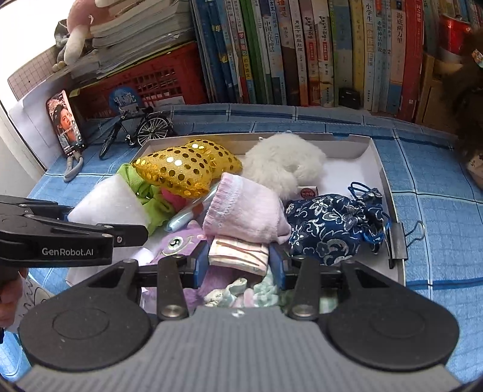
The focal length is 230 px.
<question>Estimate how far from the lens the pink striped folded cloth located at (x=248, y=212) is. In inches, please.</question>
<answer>6.5</answer>
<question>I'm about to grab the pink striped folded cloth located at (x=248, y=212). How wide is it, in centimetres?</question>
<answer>5.9</answer>
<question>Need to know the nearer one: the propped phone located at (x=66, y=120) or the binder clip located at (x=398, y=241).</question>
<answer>binder clip</answer>
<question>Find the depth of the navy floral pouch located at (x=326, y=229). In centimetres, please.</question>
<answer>16.3</answer>
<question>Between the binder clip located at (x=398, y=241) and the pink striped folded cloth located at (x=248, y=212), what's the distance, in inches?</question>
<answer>4.8</answer>
